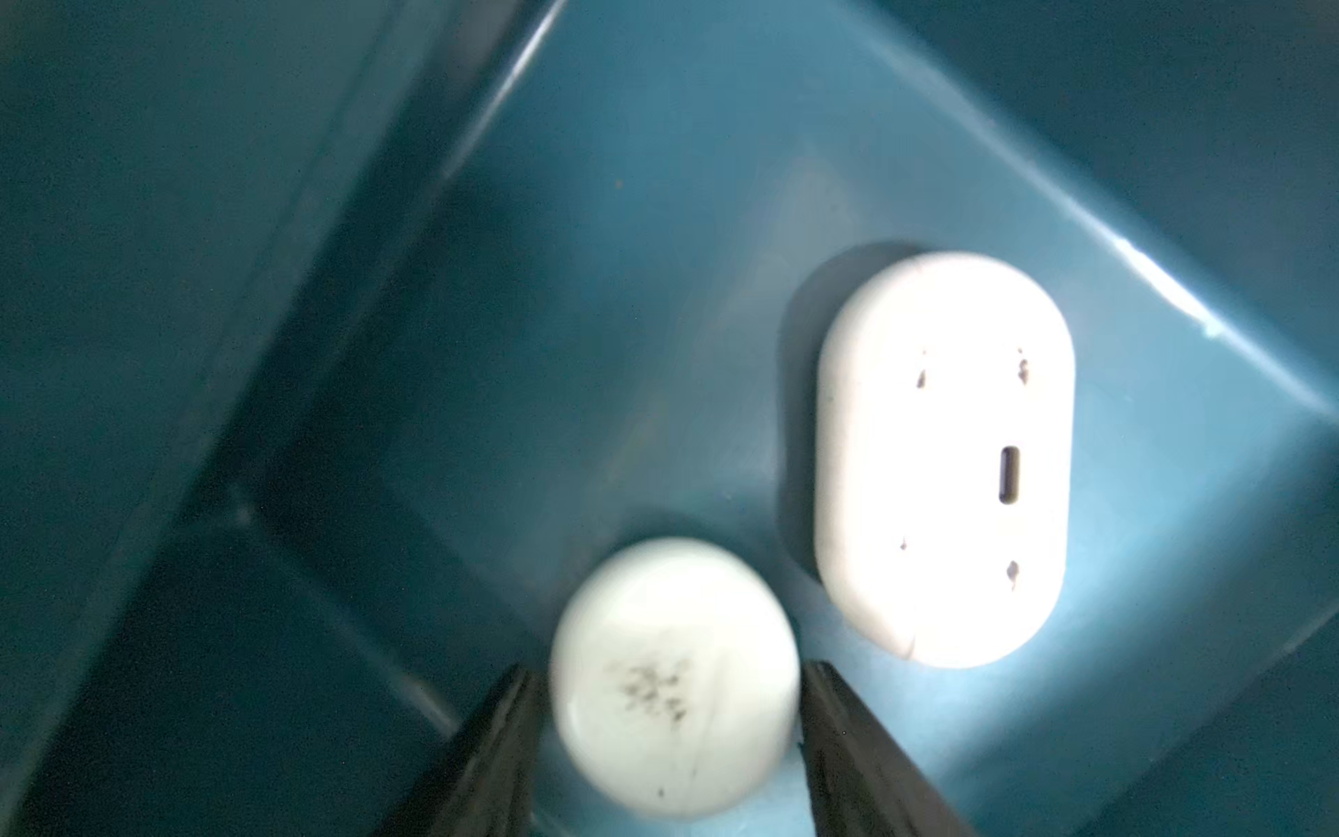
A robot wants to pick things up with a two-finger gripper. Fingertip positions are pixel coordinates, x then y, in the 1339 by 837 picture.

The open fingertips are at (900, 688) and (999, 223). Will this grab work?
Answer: Yes

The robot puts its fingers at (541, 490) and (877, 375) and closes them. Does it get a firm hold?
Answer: No

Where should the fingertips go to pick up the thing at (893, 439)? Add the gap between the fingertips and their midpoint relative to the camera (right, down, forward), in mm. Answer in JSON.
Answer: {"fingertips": [[759, 447], [1088, 454]], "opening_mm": 62, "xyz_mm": [50, 6, 94]}

